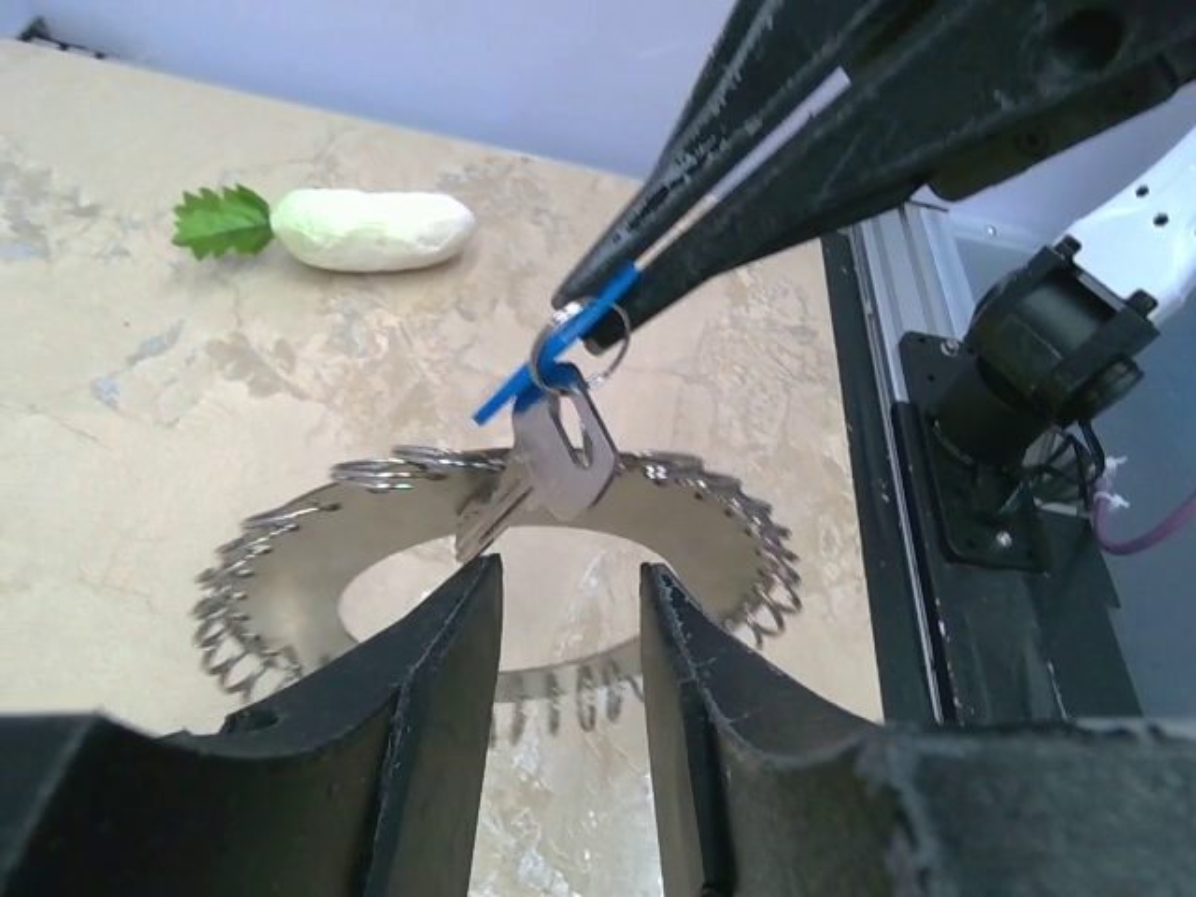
Question: If the white radish and the key near (591, 468) were accidentally swapped, on which side of the key near (591, 468) would the white radish then be, right or left?
Answer: right

Question: A pointer held at the white radish should indicate the key near (591, 468). Which way in the image does it aim horizontally, right or left?
Answer: right

Question: Moving straight at a fixed speed, which of the white radish or the key near (591, 468) would take the camera more seconds to touch?
Answer: the white radish

